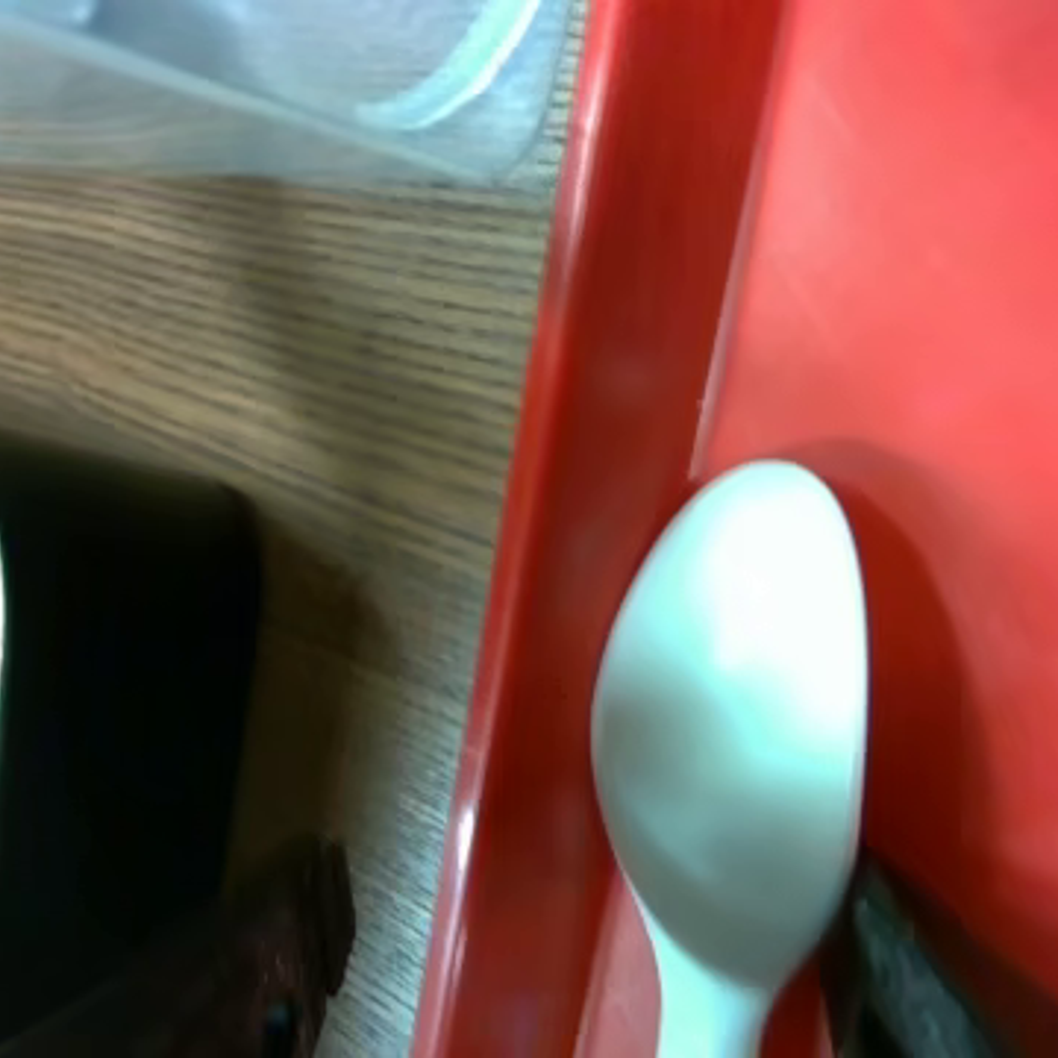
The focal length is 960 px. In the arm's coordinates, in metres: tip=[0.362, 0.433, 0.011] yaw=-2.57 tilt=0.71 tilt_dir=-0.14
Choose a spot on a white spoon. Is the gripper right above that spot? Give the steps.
White spoon: pixel (733, 677)
Spot straight below the gripper: (613, 855)
Offset right in the image: about 0.014 m
Offset up in the image: about 0.020 m
Image right, in the arm's axes = (cos(yaw), sin(yaw)) = (cos(-2.57), sin(-2.57)) = (-0.841, -0.541)
Image up, in the arm's axes = (-sin(yaw), cos(yaw)) = (0.541, -0.841)
Move = offset right * image right + offset up * image up = 0.014 * (-0.841, -0.541) + 0.020 * (0.541, -0.841) = (-0.001, -0.024) m
New position = tip + move = (0.362, 0.433) + (-0.001, -0.024) = (0.361, 0.409) m
Length of the move = sqrt((-0.001)^2 + (-0.024)^2) = 0.024 m
Lined up (within 0.02 m)? 0.024 >= 0.02, so no
